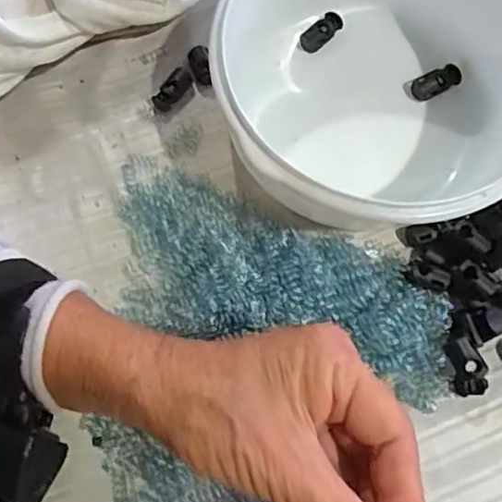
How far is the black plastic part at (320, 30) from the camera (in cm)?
36.3
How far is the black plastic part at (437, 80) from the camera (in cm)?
34.8
